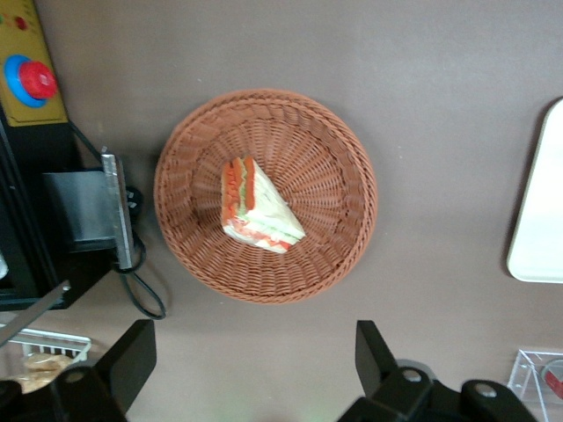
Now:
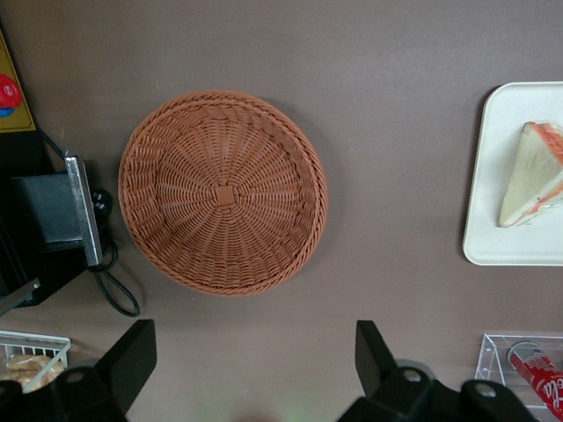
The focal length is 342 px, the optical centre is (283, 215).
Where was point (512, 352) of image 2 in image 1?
[547, 370]
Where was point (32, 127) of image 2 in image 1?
[64, 120]
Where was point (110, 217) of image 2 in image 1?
[140, 216]
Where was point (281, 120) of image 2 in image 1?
[334, 123]
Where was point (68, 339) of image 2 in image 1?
[88, 339]
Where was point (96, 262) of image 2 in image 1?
[128, 264]
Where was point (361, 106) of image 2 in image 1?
[414, 112]
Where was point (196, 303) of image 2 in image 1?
[225, 308]
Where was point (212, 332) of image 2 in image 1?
[239, 338]
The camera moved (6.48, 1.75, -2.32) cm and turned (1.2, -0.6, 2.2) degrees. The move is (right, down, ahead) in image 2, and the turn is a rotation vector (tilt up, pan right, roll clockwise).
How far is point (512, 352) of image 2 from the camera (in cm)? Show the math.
In image 1: (547, 370)
Lens distortion: small
Corrected for the turn = (547, 370) rotated by (-1.2, 0.6, -2.2) degrees = (561, 370)
Disparity in x = 561 - 512 = 49 px
Pixels from centre = 561 - 283 = 278 px
Depth = (focal length * move right - pixels from centre * move ahead) / disparity = (342 * 6.48 - 278 * (-2.32)) / 49 = (2216.16 - (-644.96)) / 49 = 2861.12 / 49 = 58.4 cm
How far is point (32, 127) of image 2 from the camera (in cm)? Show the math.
In image 1: (64, 120)
Lens distortion: small
Corrected for the turn = (64, 120) rotated by (-1.2, 0.6, -2.2) degrees = (67, 137)
Disparity in x = 67 - 32 = 35 px
Pixels from centre = 67 - 283 = -216 px
Depth = (focal length * move right - pixels from centre * move ahead) / disparity = (342 * 6.48 - (-216) * (-2.32)) / 35 = (2216.16 - 501.12) / 35 = 1715.04 / 35 = 49.0 cm
